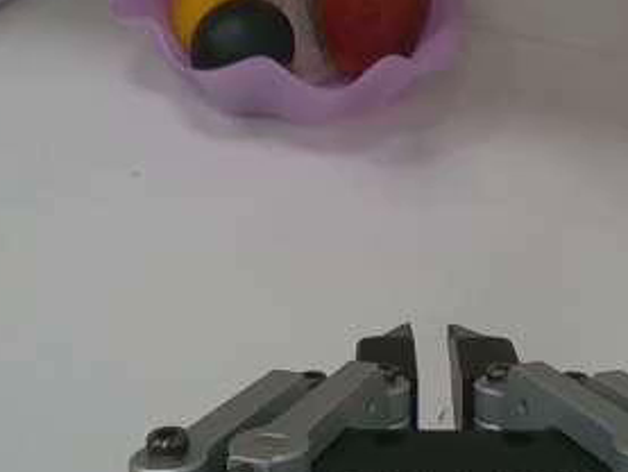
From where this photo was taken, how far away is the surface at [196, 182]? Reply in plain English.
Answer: I'd say 486 mm.
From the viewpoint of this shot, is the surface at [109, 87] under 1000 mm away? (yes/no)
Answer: Yes
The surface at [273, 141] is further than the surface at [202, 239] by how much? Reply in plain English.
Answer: My estimate is 69 mm.
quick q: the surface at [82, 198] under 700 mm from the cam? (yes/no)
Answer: Yes
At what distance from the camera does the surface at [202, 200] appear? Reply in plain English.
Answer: That's 475 mm.
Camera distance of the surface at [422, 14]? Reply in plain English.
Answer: 552 mm from the camera.
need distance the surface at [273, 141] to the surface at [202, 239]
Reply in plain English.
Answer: Best guess: 94 mm.
